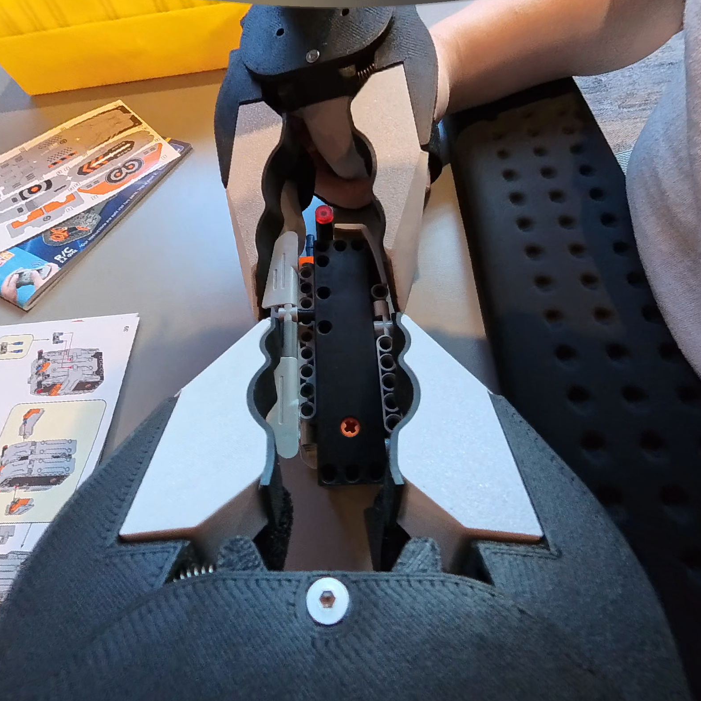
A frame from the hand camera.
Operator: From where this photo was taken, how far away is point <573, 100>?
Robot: It's 26.4 centimetres away.
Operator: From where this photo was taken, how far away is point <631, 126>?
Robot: It's 120.8 centimetres away.
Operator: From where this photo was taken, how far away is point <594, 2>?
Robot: It's 23.6 centimetres away.
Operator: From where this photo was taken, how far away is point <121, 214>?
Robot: It's 27.4 centimetres away.
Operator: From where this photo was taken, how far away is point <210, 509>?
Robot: It's 6.5 centimetres away.
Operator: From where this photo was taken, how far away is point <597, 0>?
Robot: It's 23.5 centimetres away.
